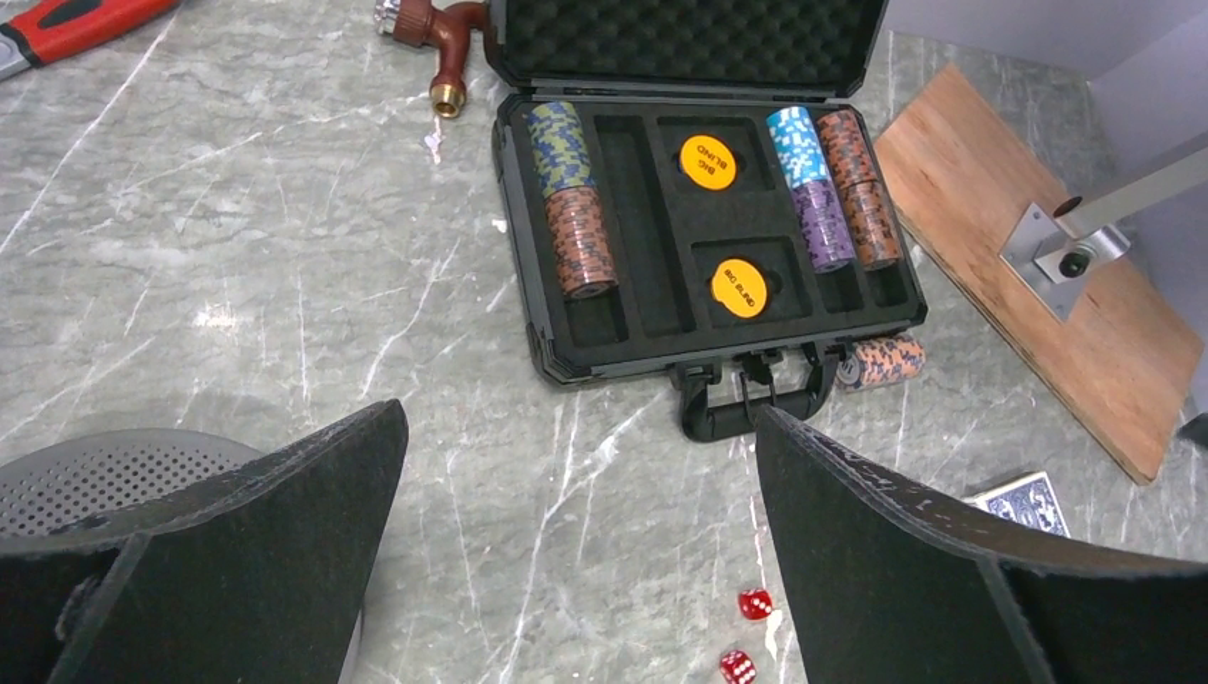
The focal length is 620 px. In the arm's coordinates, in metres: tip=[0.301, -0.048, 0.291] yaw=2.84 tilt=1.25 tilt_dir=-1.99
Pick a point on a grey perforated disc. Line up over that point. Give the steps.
Grey perforated disc: pixel (99, 473)
Going straight down, the gripper lands at: (448, 508)
Error right in the image ≈ -0.169 m
Error up in the image ≈ 0.003 m
Image right, in the arm's axes = (cos(yaw), sin(yaw)) = (cos(2.84), sin(2.84)) = (-0.955, 0.297)
Image up, in the arm's axes = (-sin(yaw), cos(yaw)) = (-0.297, -0.955)
Move = error right * image right + error up * image up = -0.169 * (-0.955, 0.297) + 0.003 * (-0.297, -0.955) = (0.161, -0.053) m
Target = tip + move = (0.301, -0.048) + (0.161, -0.053) = (0.462, -0.101) m
Distance to move = sqrt(0.161^2 + (-0.053)^2) = 0.169 m
Lined up already (within 0.02 m)? 0.169 >= 0.02, so no
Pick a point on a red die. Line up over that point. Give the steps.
Red die: pixel (752, 599)
Going straight down, the gripper lands at: (448, 508)
Error right in the image ≈ 0.216 m
Error up in the image ≈ -0.054 m
Image right, in the arm's axes = (cos(yaw), sin(yaw)) = (cos(2.84), sin(2.84)) = (-0.955, 0.297)
Image up, in the arm's axes = (-sin(yaw), cos(yaw)) = (-0.297, -0.955)
Move = error right * image right + error up * image up = 0.216 * (-0.955, 0.297) + (-0.054) * (-0.297, -0.955) = (-0.190, 0.116) m
Target = tip + move = (0.301, -0.048) + (-0.190, 0.116) = (0.111, 0.068) m
Distance to move = sqrt((-0.190)^2 + 0.116^2) = 0.223 m
Lined up already (within 0.02 m)? 0.223 >= 0.02, so no
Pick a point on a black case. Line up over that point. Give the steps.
Black case: pixel (673, 70)
Going straight down, the gripper lands at: (448, 508)
Error right in the image ≈ 0.135 m
Error up in the image ≈ 0.340 m
Image right, in the arm's axes = (cos(yaw), sin(yaw)) = (cos(2.84), sin(2.84)) = (-0.955, 0.297)
Image up, in the arm's axes = (-sin(yaw), cos(yaw)) = (-0.297, -0.955)
Move = error right * image right + error up * image up = 0.135 * (-0.955, 0.297) + 0.340 * (-0.297, -0.955) = (-0.230, -0.285) m
Target = tip + move = (0.301, -0.048) + (-0.230, -0.285) = (0.071, -0.333) m
Distance to move = sqrt((-0.230)^2 + (-0.285)^2) = 0.366 m
Lined up already (within 0.02 m)? 0.366 >= 0.02, so no
